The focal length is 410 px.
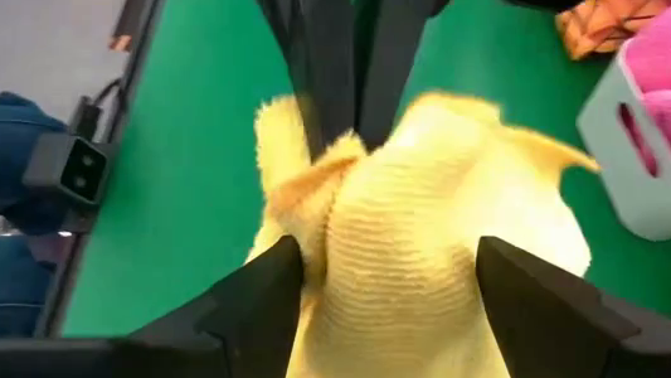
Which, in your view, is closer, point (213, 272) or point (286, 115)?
point (286, 115)

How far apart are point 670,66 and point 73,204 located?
0.424 m

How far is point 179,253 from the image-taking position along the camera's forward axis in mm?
325

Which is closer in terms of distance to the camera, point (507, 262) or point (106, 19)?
point (507, 262)

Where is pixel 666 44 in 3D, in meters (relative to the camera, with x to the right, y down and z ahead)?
(0.211, -0.092, 0.250)

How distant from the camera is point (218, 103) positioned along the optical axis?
377mm

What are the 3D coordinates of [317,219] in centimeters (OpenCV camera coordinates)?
(-0.4, 0.7, 9.5)

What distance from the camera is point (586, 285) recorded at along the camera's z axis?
73mm

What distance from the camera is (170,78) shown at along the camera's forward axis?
15.44 inches

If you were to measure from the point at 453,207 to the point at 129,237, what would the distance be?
0.993ft

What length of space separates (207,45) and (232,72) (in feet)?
0.143

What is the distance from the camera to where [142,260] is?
32.4 cm

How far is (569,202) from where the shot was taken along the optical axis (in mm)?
315

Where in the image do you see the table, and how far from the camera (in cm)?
(175,192), 34.5 cm

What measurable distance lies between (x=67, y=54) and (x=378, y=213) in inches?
69.15

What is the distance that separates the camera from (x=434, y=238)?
3.86 inches

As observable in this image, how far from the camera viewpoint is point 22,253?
512 mm

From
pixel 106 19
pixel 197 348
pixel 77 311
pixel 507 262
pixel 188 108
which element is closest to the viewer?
pixel 197 348
